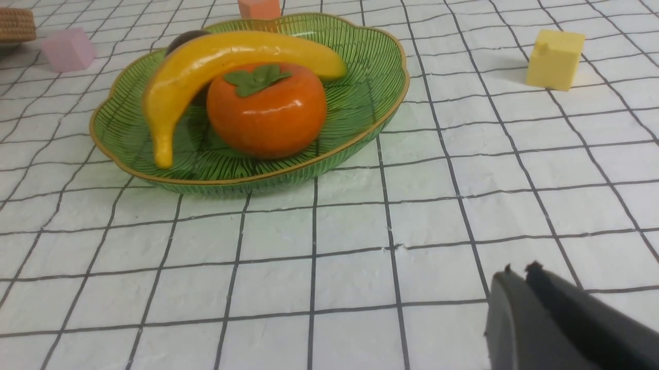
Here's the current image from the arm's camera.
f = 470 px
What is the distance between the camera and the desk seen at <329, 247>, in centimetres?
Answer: 28.8
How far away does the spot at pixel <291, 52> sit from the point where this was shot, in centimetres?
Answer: 36.4
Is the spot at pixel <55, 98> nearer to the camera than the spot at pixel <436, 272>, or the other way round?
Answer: spot at pixel <436, 272>
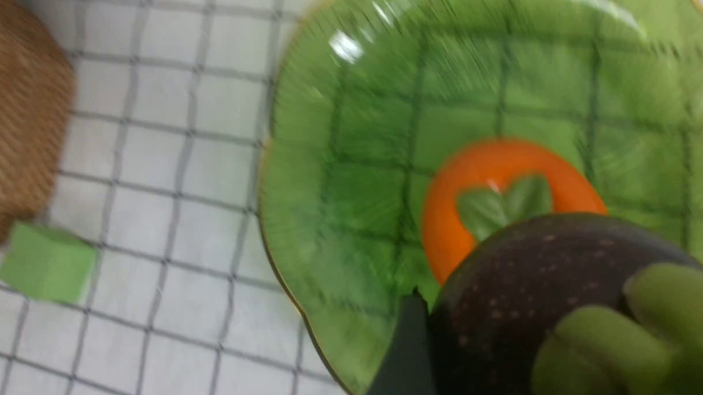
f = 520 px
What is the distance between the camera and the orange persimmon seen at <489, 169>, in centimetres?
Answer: 23.9
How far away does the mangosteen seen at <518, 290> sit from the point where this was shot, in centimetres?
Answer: 9.4
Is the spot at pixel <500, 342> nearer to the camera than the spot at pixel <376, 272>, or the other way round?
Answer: spot at pixel <500, 342>
